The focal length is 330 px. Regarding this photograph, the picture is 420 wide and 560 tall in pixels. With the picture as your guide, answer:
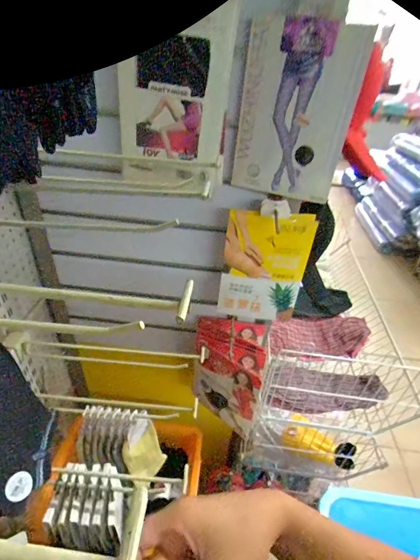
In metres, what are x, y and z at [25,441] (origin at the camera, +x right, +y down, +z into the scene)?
(-0.190, 0.166, 0.334)

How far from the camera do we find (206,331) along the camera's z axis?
77.7 cm

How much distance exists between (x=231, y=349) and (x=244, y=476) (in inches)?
26.93

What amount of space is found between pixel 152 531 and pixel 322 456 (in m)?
0.99

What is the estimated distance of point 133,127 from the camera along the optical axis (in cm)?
51.0

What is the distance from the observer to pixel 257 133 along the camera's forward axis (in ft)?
1.77

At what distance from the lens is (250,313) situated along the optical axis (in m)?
0.72

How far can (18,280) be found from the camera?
2.510 feet

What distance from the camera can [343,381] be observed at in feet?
3.21

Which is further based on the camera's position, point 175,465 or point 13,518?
point 175,465

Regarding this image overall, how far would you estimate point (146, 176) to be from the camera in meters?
0.55

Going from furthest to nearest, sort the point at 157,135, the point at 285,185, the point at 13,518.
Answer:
1. the point at 285,185
2. the point at 157,135
3. the point at 13,518

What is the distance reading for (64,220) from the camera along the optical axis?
712mm

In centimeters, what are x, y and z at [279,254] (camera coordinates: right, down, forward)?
(13.2, -4.9, 62.3)

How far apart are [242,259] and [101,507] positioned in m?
0.46

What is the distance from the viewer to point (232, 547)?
25.9cm

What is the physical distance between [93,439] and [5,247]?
0.46m

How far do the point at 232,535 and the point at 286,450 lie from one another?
926 mm

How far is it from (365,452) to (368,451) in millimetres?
11

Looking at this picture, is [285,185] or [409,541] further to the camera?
[409,541]

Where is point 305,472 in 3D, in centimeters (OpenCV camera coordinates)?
(32.9, 66.6, 112.2)

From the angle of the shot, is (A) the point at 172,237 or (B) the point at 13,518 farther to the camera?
(A) the point at 172,237

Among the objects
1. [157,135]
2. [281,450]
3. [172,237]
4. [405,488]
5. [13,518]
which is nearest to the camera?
[13,518]
